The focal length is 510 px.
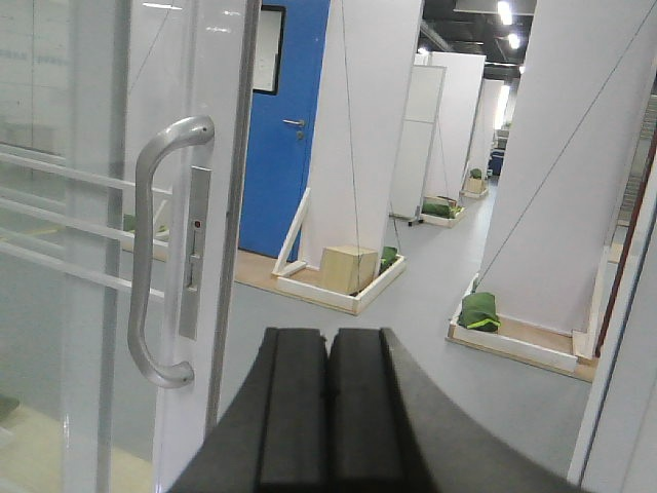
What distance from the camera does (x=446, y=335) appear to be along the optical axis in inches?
108.98

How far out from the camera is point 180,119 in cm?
60.3

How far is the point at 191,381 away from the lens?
63.3 cm

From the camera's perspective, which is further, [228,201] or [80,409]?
[80,409]

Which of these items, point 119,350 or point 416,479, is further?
point 119,350

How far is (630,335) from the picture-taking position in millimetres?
447

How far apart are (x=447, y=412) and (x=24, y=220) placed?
80.3cm

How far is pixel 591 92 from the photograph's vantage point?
9.016 ft

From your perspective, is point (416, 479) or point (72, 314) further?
point (72, 314)

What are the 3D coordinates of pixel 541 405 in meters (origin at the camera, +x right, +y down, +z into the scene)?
(0.937, 0.767, 2.193)

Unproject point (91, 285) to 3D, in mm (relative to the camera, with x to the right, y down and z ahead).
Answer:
(-327, 81, 717)

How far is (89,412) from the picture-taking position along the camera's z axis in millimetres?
762

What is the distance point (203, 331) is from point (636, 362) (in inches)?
17.94

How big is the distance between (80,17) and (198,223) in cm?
30.8

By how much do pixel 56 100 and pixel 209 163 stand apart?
0.27m

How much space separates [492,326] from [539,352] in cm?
25.8

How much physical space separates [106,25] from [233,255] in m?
0.33

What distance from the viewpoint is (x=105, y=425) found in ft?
2.47

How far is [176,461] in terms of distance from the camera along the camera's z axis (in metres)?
0.67

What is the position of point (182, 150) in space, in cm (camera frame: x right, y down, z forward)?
(-16.3, -8.8, 58.1)

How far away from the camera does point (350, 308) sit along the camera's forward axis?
2901mm

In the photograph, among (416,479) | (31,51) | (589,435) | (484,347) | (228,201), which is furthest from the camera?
(484,347)

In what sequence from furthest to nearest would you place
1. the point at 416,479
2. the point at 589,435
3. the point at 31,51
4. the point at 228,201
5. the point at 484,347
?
the point at 484,347, the point at 31,51, the point at 228,201, the point at 589,435, the point at 416,479
